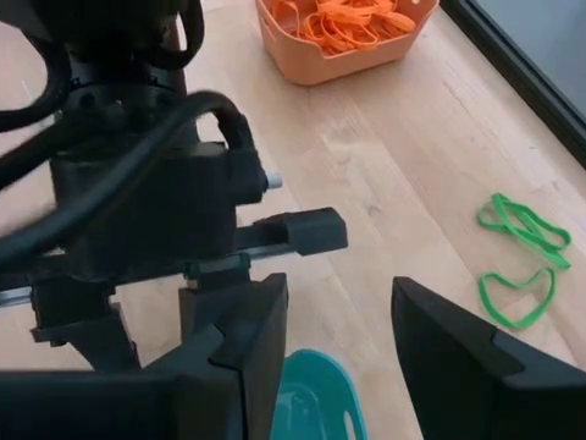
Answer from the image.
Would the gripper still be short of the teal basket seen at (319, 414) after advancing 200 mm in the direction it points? No.
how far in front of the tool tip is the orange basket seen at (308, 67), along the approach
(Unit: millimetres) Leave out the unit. 266
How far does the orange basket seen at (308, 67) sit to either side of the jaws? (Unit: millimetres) 10 left
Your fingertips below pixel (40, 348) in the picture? No.
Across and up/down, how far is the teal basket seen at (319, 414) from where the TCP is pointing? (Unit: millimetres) 3 left; 135 down
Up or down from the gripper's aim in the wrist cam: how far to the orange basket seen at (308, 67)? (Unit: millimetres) 60 up
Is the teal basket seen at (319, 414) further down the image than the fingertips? Yes.
